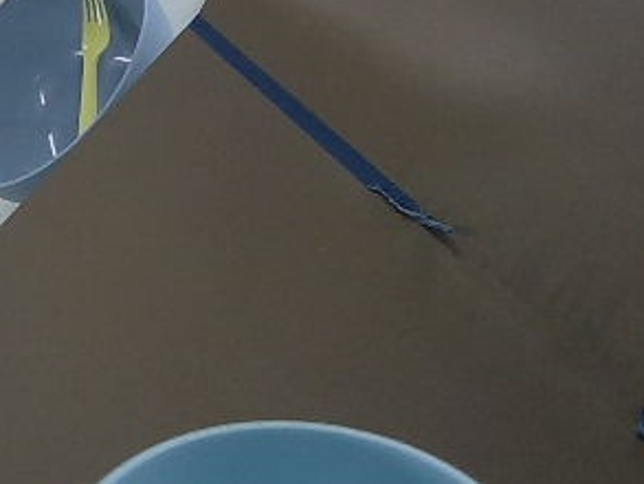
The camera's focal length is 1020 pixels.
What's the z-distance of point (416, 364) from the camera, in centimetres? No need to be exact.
44 cm

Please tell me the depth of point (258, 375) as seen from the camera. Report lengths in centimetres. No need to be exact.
48 cm

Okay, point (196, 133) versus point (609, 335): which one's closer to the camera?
point (609, 335)

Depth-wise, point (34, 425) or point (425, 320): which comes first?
point (425, 320)

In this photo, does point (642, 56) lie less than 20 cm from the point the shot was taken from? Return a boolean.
false

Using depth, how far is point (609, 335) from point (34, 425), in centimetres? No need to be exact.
30 cm

